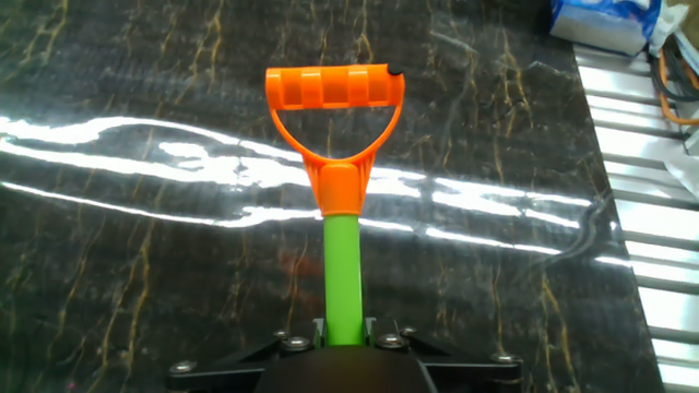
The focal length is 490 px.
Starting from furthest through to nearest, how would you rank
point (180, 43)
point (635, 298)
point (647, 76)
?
point (647, 76)
point (180, 43)
point (635, 298)

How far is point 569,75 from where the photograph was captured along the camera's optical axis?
1.632 feet

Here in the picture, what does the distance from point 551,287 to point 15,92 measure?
0.462 m

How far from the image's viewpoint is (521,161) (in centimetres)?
43.1

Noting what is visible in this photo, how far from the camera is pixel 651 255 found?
0.393m

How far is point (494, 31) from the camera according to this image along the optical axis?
52.4 centimetres

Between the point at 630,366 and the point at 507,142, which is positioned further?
the point at 507,142

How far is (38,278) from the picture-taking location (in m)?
0.336

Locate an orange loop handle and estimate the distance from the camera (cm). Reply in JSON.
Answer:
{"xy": [332, 93], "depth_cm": 18.8}

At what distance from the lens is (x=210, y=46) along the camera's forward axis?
1.541ft

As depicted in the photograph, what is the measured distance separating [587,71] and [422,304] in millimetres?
315

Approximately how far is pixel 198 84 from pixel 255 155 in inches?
3.73

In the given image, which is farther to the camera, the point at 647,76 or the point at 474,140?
the point at 647,76

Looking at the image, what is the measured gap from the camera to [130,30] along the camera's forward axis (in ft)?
1.547

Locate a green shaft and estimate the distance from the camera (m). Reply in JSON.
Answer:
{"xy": [341, 272], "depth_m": 0.169}

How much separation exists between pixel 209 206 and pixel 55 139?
0.140 m

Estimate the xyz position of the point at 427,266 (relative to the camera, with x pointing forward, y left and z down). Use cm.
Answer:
(36.8, -5.6, 5.6)

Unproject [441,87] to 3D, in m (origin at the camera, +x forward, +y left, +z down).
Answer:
(0.471, -0.085, -0.099)

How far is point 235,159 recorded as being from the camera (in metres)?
0.402
